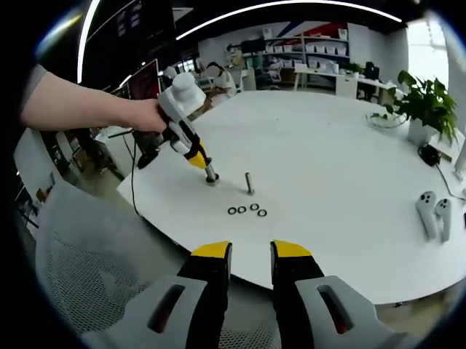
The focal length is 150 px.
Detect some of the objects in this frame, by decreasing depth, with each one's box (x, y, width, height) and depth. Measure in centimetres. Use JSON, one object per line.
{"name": "office chair", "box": [268, 60, 15, 22], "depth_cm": 383.1}
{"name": "office chair", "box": [227, 69, 17, 23], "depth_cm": 327.6}
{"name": "green potted plant", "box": [339, 62, 25, 17], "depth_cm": 196.1}
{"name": "silver metal bolt", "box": [205, 163, 14, 23], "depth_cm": 38.5}
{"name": "silver metal bolt", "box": [245, 172, 10, 24], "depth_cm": 34.7}

